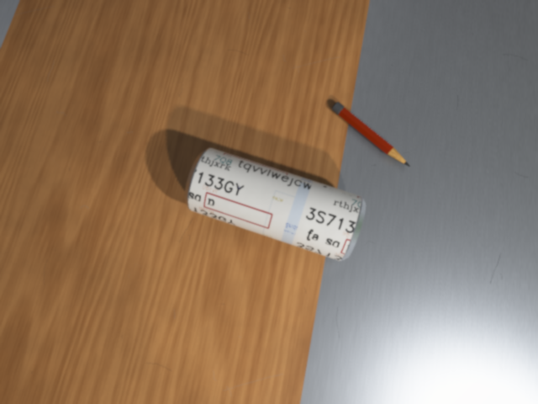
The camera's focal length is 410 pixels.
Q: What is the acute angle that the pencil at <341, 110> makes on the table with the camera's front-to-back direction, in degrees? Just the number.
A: 45
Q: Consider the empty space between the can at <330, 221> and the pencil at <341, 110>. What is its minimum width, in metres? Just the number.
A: 0.057
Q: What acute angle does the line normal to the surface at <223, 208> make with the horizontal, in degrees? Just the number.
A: 41
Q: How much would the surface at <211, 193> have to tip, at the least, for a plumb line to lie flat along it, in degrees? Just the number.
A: 61
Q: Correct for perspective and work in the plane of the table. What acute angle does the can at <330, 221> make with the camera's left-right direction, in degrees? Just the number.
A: 19
